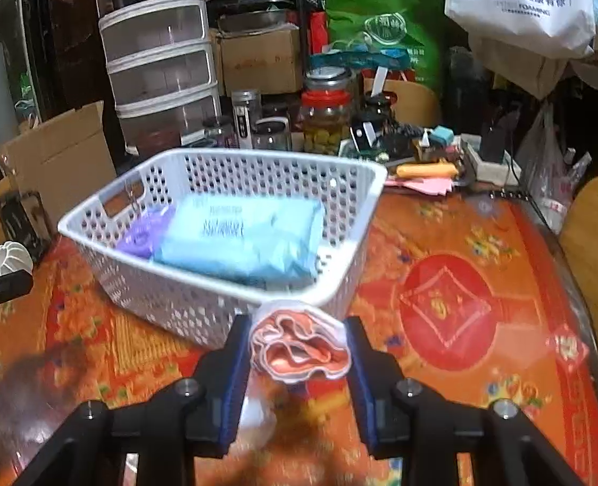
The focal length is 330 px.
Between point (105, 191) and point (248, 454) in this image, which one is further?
point (105, 191)

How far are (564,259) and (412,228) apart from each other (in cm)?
24.2

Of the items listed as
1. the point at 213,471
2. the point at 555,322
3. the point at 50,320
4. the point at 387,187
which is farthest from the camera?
the point at 387,187

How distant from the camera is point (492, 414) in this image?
0.210ft

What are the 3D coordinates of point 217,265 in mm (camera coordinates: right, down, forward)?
(-69, 19, 274)

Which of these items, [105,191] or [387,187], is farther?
[387,187]

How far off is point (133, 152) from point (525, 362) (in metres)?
0.774

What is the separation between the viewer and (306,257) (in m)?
0.274

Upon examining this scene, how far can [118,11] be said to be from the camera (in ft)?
1.411

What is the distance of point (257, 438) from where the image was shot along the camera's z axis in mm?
229

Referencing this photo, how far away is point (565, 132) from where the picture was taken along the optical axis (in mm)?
569

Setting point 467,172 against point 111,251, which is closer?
point 111,251

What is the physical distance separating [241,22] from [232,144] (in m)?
0.502

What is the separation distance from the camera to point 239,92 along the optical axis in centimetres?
59.4

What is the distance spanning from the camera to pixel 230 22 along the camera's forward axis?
0.814 metres

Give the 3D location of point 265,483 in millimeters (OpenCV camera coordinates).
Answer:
(-25, 182, 197)

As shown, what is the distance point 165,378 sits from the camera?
27.6cm

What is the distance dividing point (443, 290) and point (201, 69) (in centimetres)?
60.4

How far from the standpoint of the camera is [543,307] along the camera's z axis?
11.73 inches

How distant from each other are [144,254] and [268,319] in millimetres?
250

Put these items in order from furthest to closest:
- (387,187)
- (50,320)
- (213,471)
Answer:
(387,187)
(50,320)
(213,471)

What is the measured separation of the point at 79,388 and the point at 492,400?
0.403 metres

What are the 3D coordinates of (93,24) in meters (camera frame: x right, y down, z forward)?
(-0.798, -0.850, 0.866)
